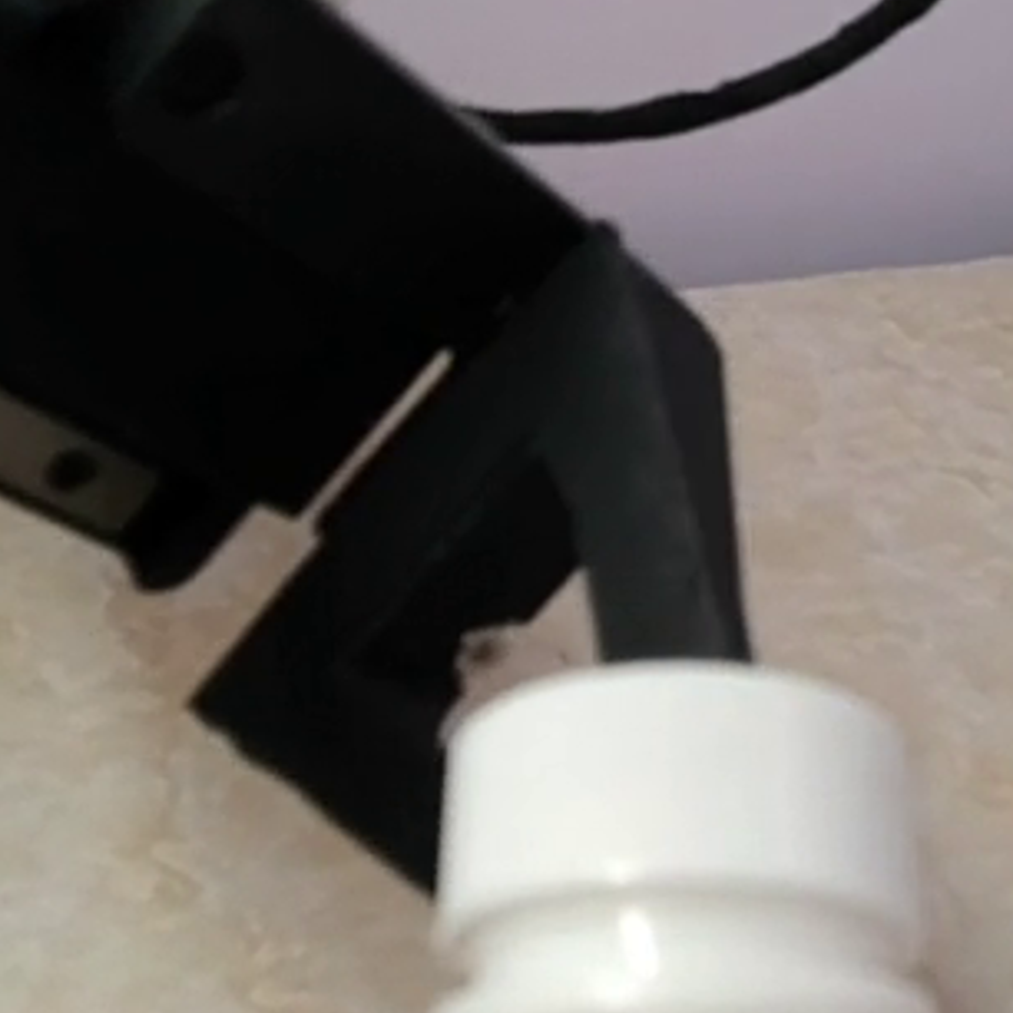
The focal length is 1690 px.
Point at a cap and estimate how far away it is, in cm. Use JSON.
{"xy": [640, 776], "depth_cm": 8.8}
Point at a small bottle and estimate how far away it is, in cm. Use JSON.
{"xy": [690, 1008], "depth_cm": 8.0}
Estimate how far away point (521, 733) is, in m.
0.093
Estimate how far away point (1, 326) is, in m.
0.154
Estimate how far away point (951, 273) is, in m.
0.852
